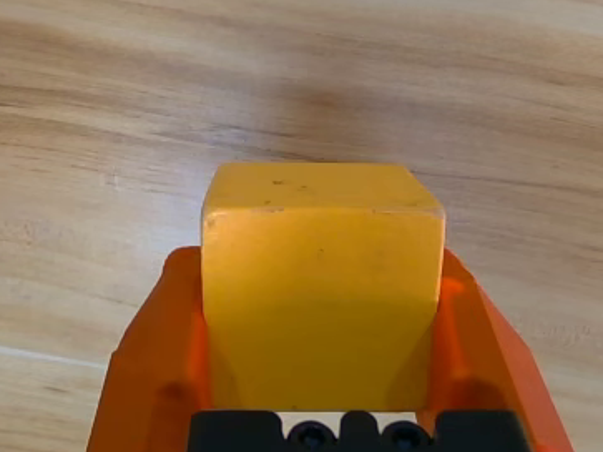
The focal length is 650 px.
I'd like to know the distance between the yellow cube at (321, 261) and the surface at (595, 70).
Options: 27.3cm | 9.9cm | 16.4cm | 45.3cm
16.4cm
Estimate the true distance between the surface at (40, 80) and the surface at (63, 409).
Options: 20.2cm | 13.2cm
13.2cm
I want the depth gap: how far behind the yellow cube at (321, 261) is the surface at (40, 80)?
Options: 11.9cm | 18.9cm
11.9cm
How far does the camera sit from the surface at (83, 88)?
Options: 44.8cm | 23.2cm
23.2cm
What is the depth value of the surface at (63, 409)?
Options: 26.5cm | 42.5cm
26.5cm
